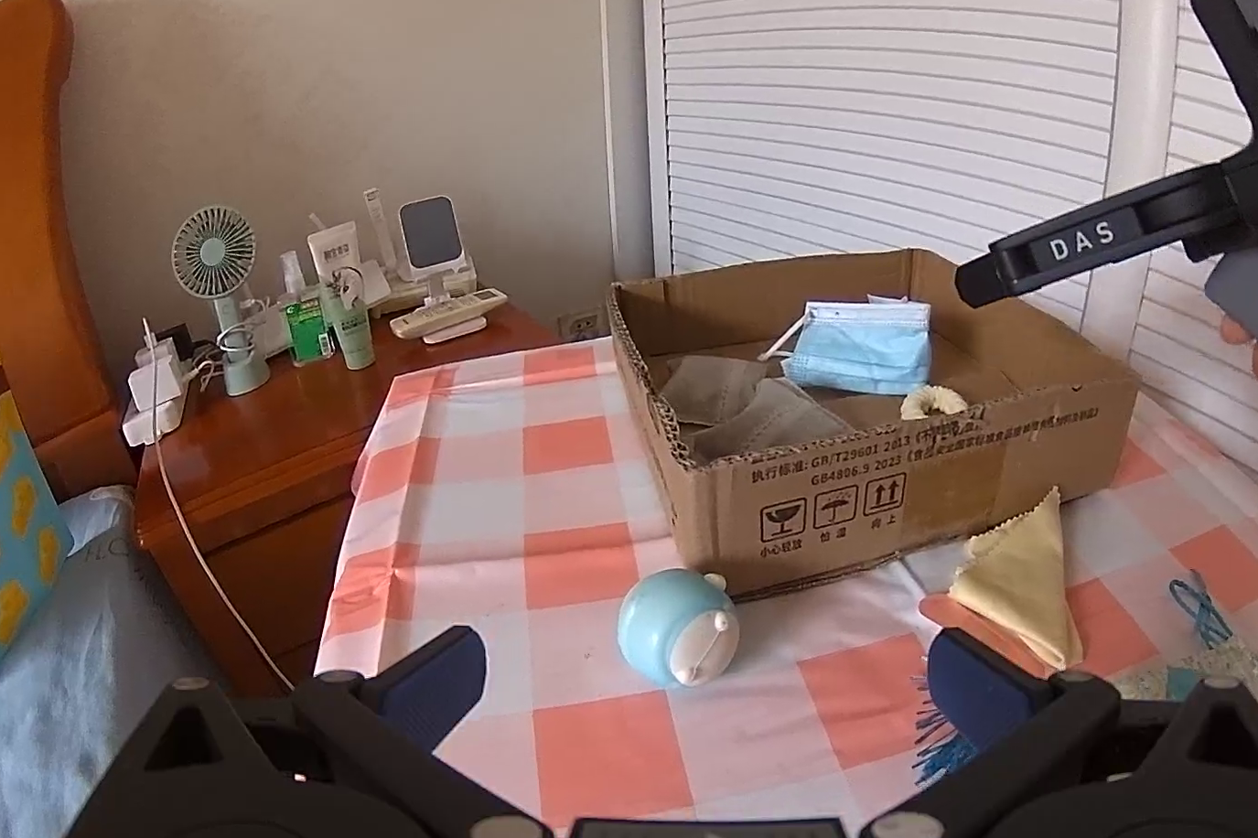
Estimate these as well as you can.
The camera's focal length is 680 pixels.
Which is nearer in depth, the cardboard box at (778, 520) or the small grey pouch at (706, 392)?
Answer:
Going with the cardboard box.
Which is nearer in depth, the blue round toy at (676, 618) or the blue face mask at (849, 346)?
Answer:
Going with the blue round toy.
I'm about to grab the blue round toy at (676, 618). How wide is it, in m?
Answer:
Probably around 0.046 meters.
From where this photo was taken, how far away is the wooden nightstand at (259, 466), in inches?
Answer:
20.2 inches or so.
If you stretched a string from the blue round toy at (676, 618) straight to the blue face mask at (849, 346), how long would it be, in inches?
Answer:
Somewhere around 9.5 inches.
